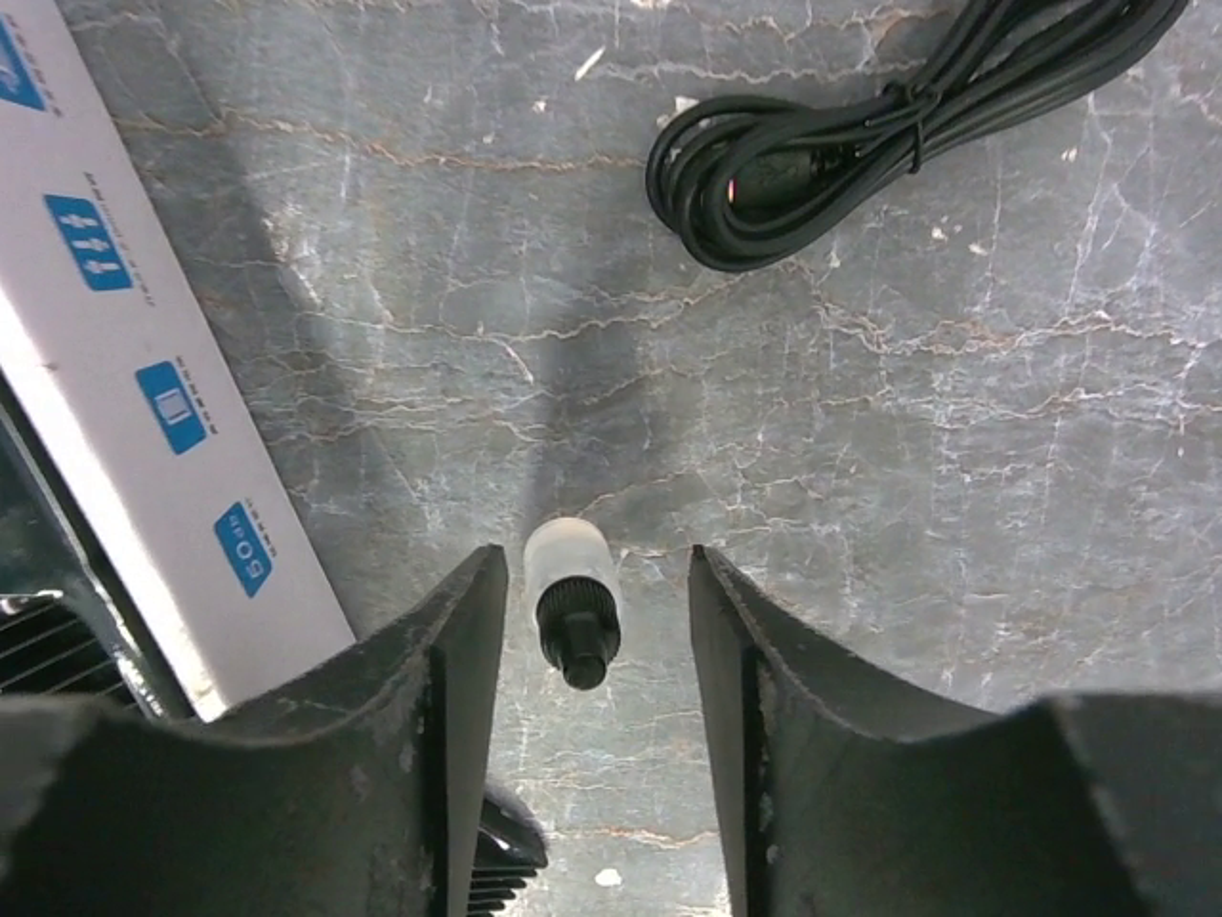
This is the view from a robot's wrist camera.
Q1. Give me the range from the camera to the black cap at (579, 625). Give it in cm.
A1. 13.9

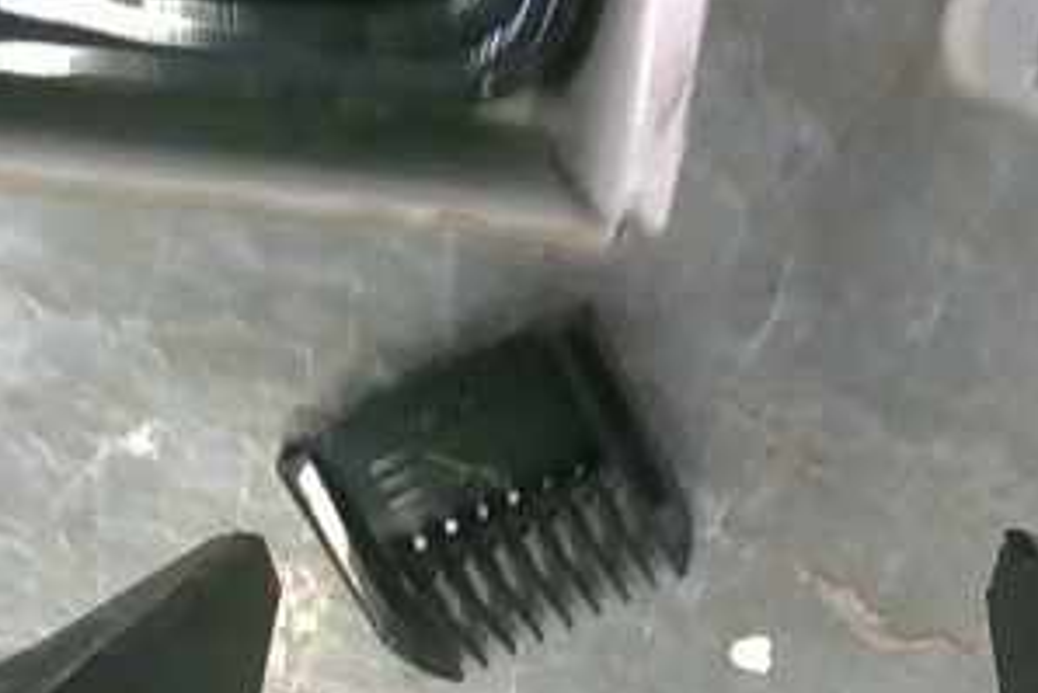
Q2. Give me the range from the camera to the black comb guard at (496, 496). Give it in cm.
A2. 19.3

